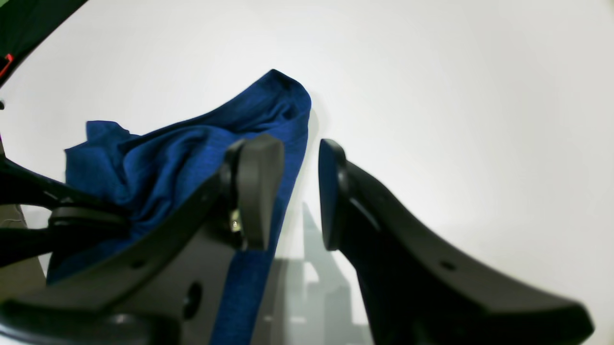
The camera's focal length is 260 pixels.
Between the point at (106, 122) and the point at (123, 51), the one that comes first in depth is the point at (106, 122).
From where the picture was taken, the point at (417, 50) is about 23.0 centimetres away.
The distance from the camera to the point at (149, 117) is 25.4 centimetres.
The camera is separated from the point at (204, 237) by 7.1 centimetres.
The camera sees the point at (412, 69) at a depth of 22.6 centimetres.
In this image, the depth of the point at (555, 246) is roughly 17.8 centimetres.
The 3D distance between the point at (149, 117) and the point at (106, 122) comes to 3.7 centimetres.
